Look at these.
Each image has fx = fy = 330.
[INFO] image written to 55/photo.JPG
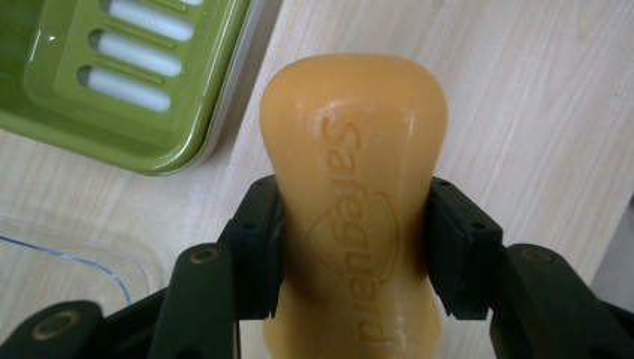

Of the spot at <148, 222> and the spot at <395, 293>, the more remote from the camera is the spot at <148, 222>.
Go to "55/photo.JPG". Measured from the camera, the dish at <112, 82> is 5.9 in away.
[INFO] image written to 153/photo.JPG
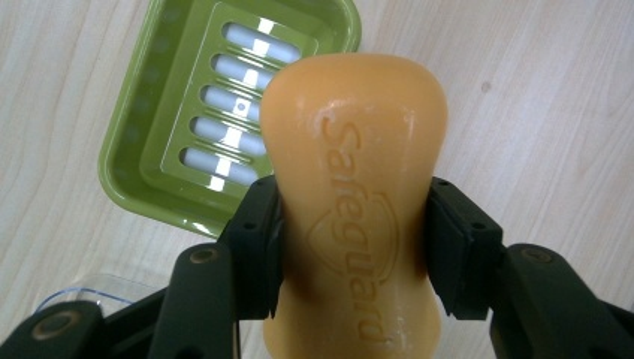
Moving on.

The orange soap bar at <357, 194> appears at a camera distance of 2.9 in.
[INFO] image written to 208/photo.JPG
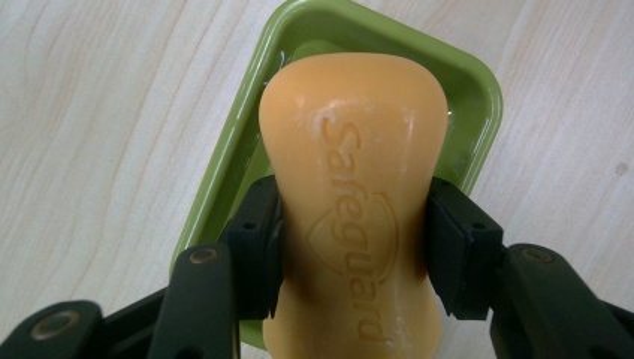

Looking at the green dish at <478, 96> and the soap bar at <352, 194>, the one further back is the green dish.
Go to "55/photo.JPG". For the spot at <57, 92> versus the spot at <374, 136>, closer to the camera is the spot at <374, 136>.
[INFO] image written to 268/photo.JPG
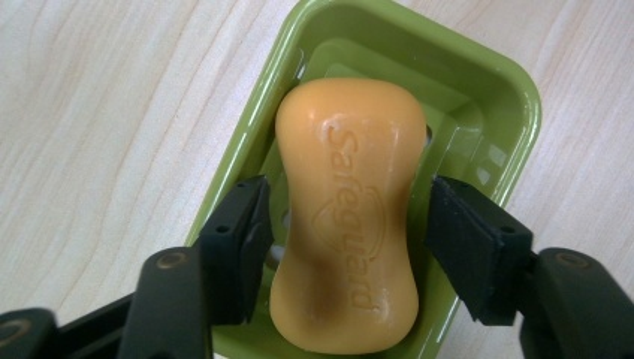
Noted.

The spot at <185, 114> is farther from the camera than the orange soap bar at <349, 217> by 2.1 in.
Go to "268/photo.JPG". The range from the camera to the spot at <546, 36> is 5.6 in.
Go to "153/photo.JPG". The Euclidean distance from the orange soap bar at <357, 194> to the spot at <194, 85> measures 5.2 in.
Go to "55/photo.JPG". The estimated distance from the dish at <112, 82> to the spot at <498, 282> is 6.7 in.
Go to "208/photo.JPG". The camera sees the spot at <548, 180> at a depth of 6.2 in.
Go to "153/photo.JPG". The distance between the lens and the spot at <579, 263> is 8.1 in.
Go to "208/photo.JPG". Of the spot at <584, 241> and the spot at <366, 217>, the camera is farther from the spot at <584, 241>.
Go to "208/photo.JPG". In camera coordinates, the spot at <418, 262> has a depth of 3.3 in.
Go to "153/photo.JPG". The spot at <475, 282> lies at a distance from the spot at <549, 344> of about 0.9 in.
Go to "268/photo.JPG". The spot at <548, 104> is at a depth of 5.7 in.
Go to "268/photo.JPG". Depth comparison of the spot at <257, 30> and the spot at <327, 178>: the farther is the spot at <257, 30>.
